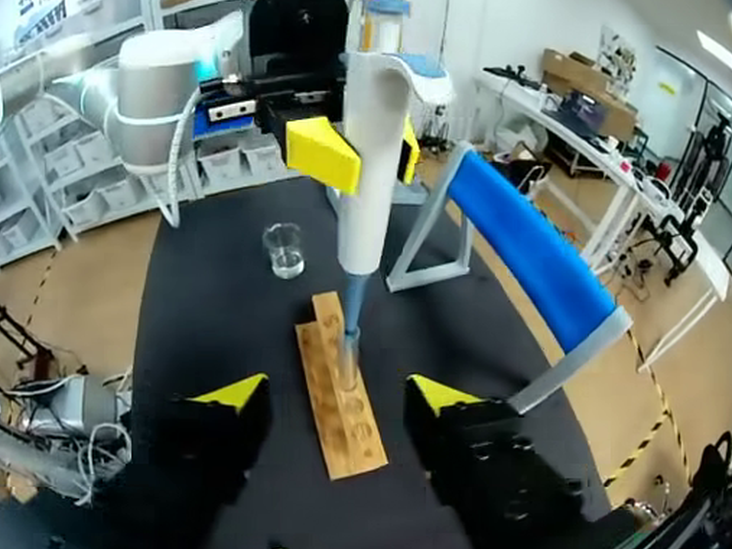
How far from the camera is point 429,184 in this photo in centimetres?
218.0

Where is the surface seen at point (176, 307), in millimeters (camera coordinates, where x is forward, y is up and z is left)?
(483, -62, 347)

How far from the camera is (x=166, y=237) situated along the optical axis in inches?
23.58

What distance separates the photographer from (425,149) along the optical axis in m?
2.527

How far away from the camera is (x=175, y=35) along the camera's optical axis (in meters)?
0.202

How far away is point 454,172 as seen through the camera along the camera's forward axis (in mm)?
374

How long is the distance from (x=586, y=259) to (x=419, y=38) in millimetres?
2023

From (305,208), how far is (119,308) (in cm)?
142.0

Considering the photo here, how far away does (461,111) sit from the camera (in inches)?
98.13

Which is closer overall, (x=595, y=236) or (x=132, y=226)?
(x=595, y=236)

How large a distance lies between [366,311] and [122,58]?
0.502 metres

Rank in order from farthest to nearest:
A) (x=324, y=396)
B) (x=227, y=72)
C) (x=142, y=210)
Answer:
(x=142, y=210) > (x=324, y=396) > (x=227, y=72)

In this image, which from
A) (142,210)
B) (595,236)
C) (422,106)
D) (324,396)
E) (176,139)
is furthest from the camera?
(422,106)

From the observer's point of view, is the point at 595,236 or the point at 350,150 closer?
the point at 350,150

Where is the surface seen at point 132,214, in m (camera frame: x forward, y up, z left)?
(1.702, 0.434, 1.685)

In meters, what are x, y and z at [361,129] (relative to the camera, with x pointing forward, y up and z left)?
(0.112, 0.058, 0.001)

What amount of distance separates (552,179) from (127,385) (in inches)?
139.59

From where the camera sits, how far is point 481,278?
22.33 inches

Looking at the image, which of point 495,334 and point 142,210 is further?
point 142,210

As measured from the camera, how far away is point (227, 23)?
0.762 ft

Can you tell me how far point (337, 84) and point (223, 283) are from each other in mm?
457

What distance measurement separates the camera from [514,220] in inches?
11.63

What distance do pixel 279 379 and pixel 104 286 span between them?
1753 mm
